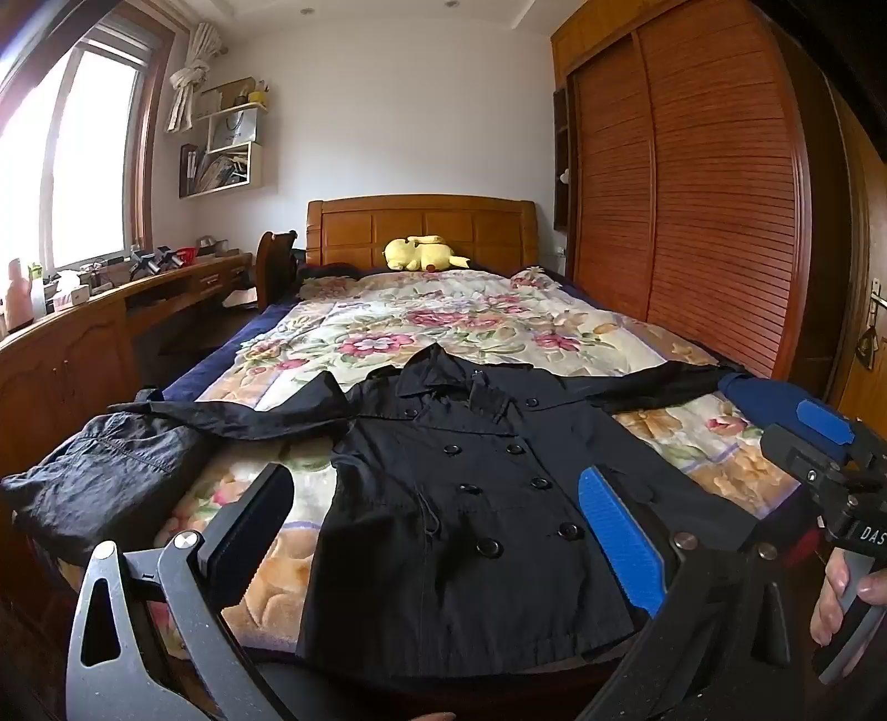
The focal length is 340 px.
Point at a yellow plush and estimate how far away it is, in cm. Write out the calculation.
Location: (417, 251)
Endpoints: (384, 253), (452, 253)
Size in pixels = 452 − 384 = 68 px
True size ≈ 36.3 cm
Distance = focal length × true size ÷ size in pixels = 340 × 36.3 ÷ 68 = 181.5 cm
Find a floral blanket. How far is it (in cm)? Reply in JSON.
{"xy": [346, 329], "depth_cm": 102.7}
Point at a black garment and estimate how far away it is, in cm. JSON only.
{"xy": [460, 559], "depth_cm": 27.2}
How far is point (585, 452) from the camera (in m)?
0.448
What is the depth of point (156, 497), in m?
0.286
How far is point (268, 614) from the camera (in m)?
0.207
